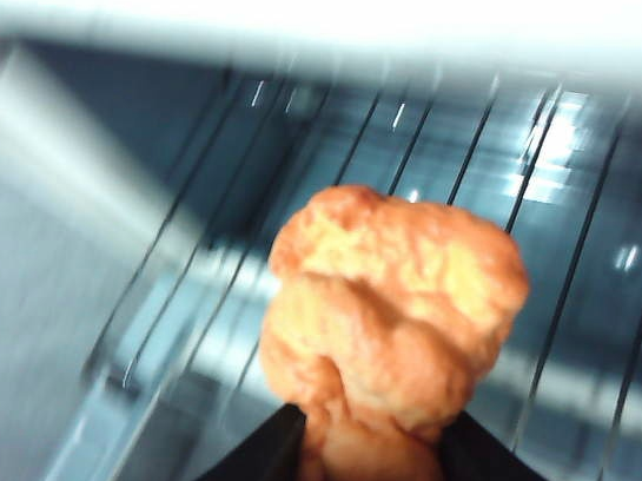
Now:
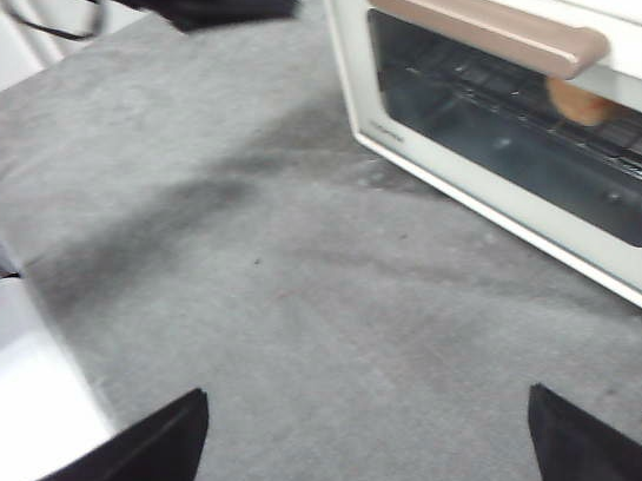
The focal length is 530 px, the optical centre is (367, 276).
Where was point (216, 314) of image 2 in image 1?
out of view
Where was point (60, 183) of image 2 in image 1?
out of view
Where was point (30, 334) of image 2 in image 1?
out of view
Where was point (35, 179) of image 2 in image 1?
out of view
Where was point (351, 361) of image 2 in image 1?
out of view
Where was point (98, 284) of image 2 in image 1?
out of view
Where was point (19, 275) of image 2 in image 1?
out of view
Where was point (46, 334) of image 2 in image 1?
out of view
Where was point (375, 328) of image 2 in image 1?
out of view
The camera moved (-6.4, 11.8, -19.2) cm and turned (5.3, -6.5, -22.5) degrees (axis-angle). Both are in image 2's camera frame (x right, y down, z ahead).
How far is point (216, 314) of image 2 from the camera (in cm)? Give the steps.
Match in image 1: out of view, so can't triangulate
Depth ≈ 42.1 cm
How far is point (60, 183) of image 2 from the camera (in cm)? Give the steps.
Match in image 1: out of view, so can't triangulate
Depth ≈ 55.2 cm
